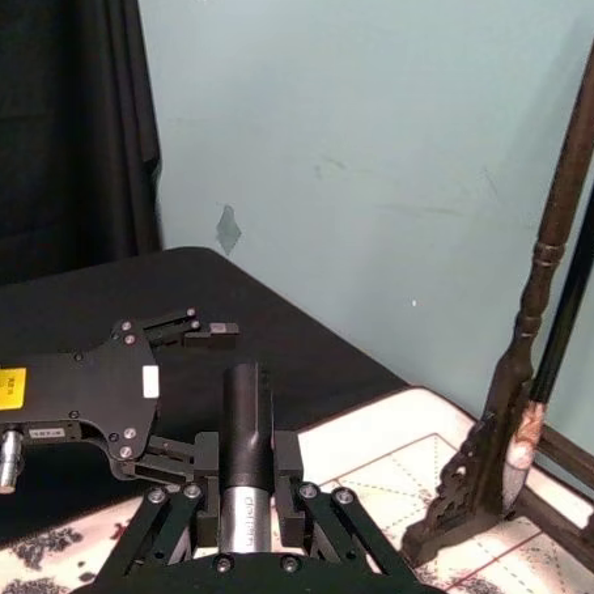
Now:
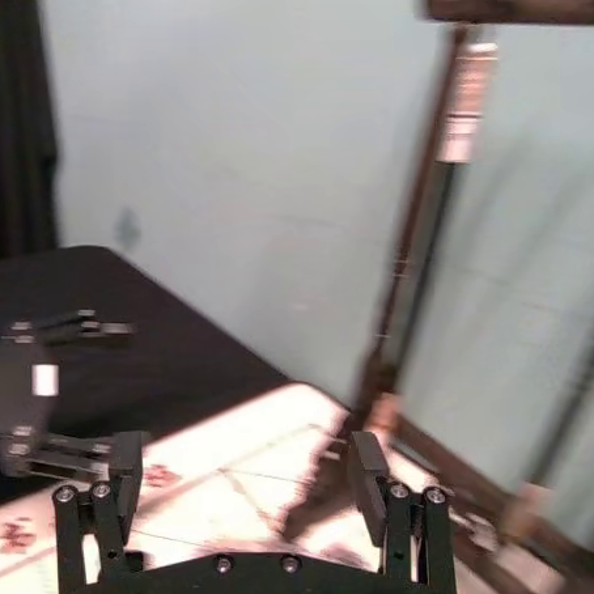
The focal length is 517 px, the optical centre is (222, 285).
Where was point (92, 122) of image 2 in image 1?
[190, 123]
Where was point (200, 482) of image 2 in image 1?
hidden
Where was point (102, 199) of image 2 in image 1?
[202, 200]
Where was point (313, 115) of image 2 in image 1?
[428, 93]
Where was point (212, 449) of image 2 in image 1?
[323, 457]
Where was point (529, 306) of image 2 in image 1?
out of view
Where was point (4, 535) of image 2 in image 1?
[114, 536]
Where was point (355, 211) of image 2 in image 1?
[481, 195]
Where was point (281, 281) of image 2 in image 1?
[395, 277]
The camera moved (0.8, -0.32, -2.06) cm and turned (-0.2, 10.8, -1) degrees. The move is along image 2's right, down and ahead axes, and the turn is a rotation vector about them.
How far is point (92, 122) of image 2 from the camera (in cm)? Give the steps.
In image 1: (190, 123)
Lens distortion: small
Corrected for the turn = (190, 123) rotated by (0.2, -10.8, 1) degrees = (93, 115)
Disparity in y = 115 − 122 = -7 px, too small to triangulate
Depth ≈ 76.3 cm
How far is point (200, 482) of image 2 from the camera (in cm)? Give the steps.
In image 1: hidden, so can't triangulate
Depth ≈ 39.8 cm
